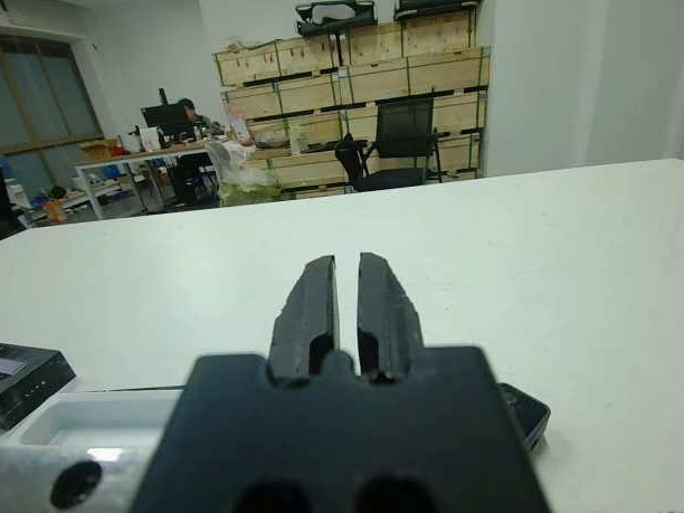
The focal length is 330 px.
Along the viewing direction, how far away is the spot at <288, 189> in m? A rough figure will do. Reply in plain English. Close to 2.9 m.
Kindly provide the distance between the chair at <399, 142> and the spot at <339, 43>. Report lengths in m. A rough figure will do. Reply in plain English. I'd say 0.9 m.
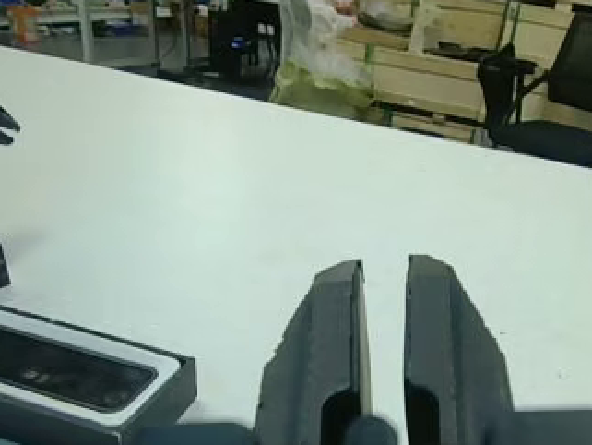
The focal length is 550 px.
Along the viewing direction, how far away is the spot at <85, 181> in m? A rough figure will do. Reply in plain English. Close to 0.5 m.
Kindly provide the distance between the spot at <170, 119> and the box at <37, 408>. Report lengths in m. A rough figure will do. Reply in plain English. I'd say 0.5 m.
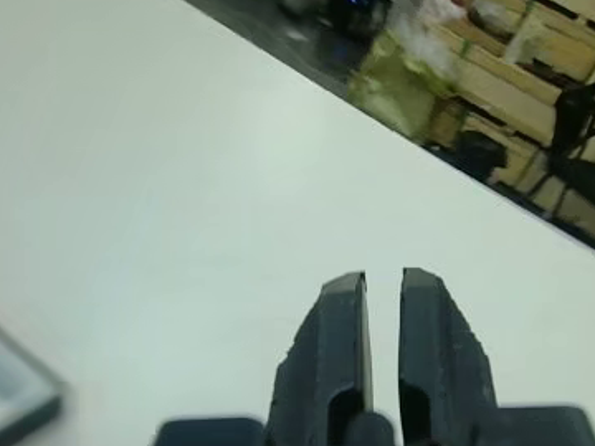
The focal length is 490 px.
Along the viewing direction, how far away is the spot at <504, 339> in m? A rough figure will do. Reply in plain English. Close to 0.4 m.
Kindly provide the distance between the spot at <531, 200> and the spot at <347, 306>. Report lengths in m. A rough figure will do. Reply in plain English. I'd say 2.6 m.
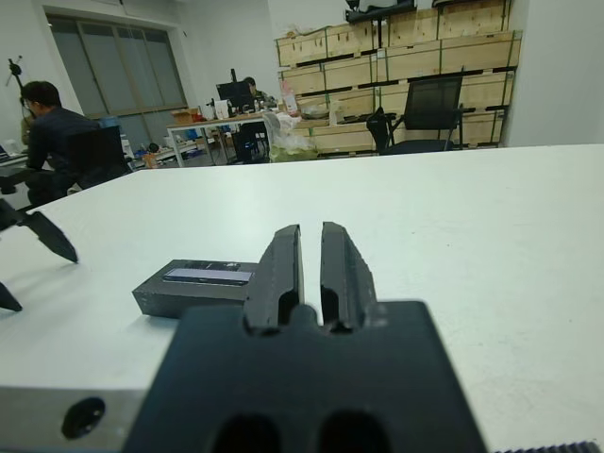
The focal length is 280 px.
Along the viewing direction, how far away is the person at <52, 142> in m? A rough figure will do. Reply in plain English. Close to 1.7 m.
Kindly provide the distance between the spot at <534, 151> and the person at <52, 142>. Report lengths in m. A rough figure will do. Reply in plain English. I'd say 2.3 m.
